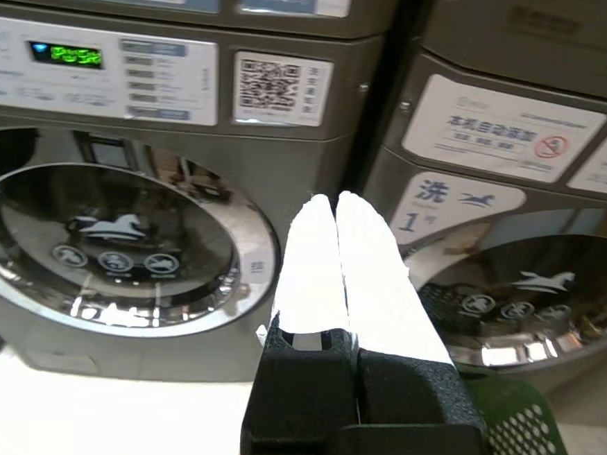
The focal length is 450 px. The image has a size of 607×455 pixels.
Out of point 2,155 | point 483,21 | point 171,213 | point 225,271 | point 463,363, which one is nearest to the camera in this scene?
point 483,21

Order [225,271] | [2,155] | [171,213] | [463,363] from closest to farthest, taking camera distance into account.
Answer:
[2,155] < [171,213] < [225,271] < [463,363]

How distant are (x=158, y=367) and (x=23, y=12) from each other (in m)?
0.862

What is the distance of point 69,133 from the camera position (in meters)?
0.529

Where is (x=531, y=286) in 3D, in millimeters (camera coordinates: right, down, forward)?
(390, 102, 779)

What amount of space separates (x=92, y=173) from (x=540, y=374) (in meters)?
1.000

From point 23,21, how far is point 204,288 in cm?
52.7

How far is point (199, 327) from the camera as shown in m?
0.914

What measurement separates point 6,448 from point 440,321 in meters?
1.022

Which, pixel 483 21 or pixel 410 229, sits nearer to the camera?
pixel 483 21

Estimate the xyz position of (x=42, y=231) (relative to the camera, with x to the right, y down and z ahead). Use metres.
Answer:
(-0.408, 0.006, 0.692)

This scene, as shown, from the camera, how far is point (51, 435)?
1052 millimetres

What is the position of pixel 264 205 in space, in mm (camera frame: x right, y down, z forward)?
(-57, -32, 649)

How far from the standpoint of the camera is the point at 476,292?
789mm

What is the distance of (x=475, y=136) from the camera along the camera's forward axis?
1.685ft

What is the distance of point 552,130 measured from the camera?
1.640 ft

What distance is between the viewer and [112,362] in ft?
3.419

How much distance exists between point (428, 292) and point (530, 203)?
0.251 metres

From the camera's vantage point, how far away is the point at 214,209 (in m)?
0.651

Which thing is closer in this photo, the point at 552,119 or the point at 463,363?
the point at 552,119

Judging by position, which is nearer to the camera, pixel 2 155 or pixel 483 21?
pixel 483 21

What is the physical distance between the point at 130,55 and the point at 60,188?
0.882 ft

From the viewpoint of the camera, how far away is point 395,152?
21.92 inches
